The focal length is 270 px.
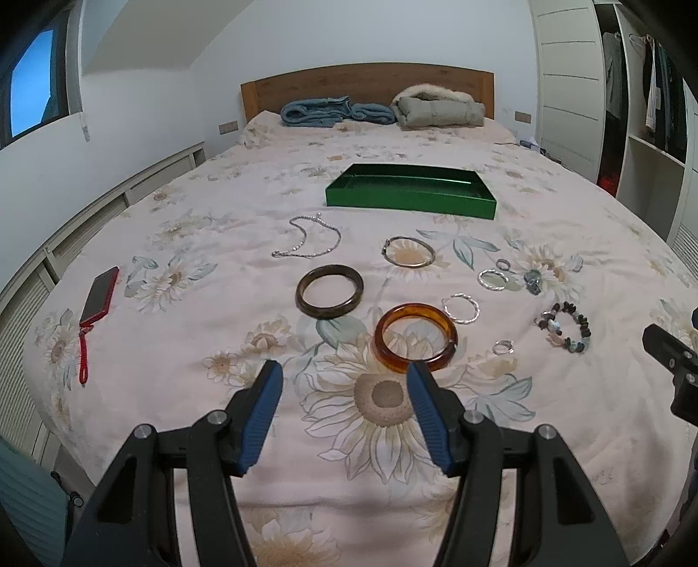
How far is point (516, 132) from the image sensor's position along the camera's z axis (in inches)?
61.34

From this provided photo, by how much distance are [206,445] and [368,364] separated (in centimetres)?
17.0

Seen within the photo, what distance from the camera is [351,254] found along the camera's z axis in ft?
1.13

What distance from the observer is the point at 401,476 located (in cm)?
15.0

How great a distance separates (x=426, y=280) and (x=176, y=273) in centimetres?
37.3

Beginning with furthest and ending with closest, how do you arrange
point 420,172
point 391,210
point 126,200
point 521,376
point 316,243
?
point 126,200
point 420,172
point 391,210
point 316,243
point 521,376

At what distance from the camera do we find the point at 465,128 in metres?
1.19

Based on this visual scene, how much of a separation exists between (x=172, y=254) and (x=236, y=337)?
0.29 meters

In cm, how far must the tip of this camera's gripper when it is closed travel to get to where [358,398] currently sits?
8.0

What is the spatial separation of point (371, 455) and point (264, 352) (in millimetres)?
136

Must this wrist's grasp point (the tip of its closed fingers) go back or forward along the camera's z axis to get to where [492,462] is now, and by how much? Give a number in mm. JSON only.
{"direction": "back", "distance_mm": 78}

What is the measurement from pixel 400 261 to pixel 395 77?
5.958 feet

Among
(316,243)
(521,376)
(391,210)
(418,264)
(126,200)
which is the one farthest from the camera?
(126,200)

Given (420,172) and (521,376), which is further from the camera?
(420,172)

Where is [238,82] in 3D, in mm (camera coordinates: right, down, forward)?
(-810, -1601, 1432)

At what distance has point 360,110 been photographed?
131.6cm

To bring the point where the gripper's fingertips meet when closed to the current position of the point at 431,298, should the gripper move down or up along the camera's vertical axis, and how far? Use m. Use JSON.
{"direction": "up", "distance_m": 0.030}

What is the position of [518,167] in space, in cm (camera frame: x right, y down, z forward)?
(57.6, -42.0, 68.2)

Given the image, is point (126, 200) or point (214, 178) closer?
point (214, 178)

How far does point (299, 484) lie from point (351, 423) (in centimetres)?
6.1

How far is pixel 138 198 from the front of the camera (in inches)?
46.39

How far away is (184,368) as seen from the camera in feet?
0.77

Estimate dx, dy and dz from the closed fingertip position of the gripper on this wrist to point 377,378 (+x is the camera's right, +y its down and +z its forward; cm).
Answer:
(2.5, 3.2, 7.3)

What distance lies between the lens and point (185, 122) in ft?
4.76

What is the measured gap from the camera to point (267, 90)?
57.67 inches

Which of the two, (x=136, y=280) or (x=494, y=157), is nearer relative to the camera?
(x=136, y=280)

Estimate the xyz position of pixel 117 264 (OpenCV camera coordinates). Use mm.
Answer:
(-505, -65, 432)
